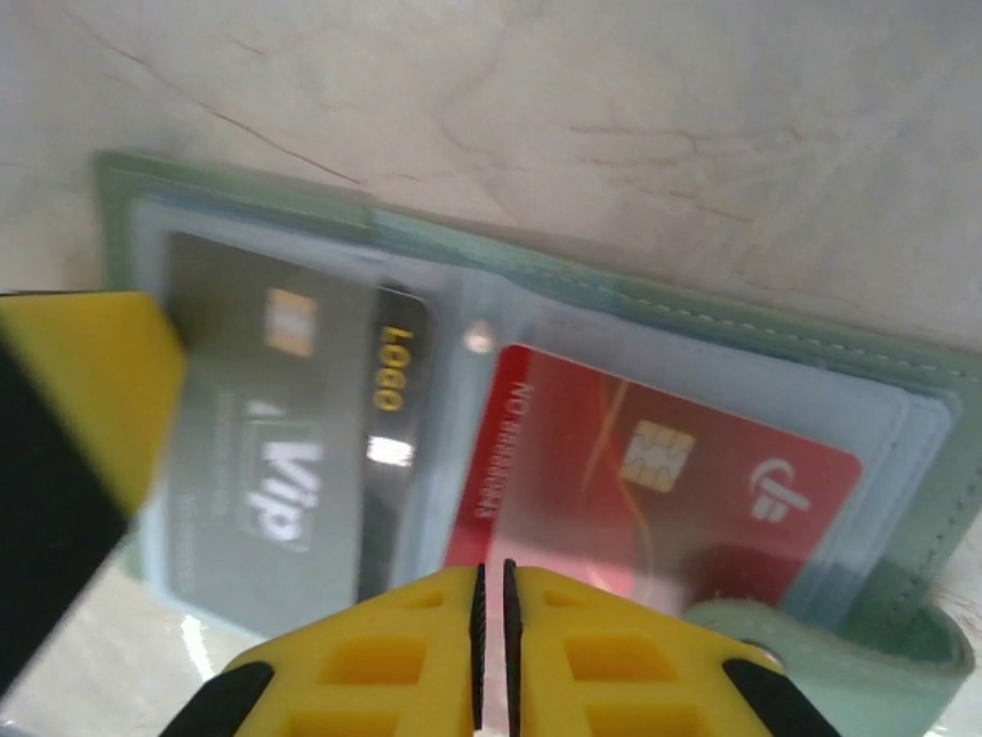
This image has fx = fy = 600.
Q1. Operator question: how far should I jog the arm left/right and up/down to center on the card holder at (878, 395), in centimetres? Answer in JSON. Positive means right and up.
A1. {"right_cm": 5.6, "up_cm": 3.1}

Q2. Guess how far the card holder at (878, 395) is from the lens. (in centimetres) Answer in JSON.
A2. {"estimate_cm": 8.7}

